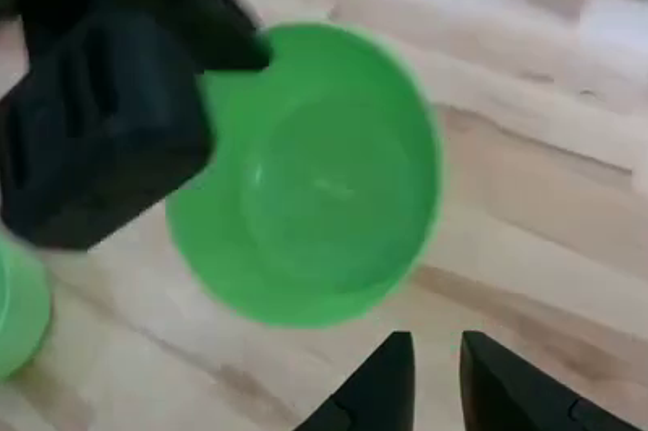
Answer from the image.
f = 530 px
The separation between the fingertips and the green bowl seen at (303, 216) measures 0.159 m.
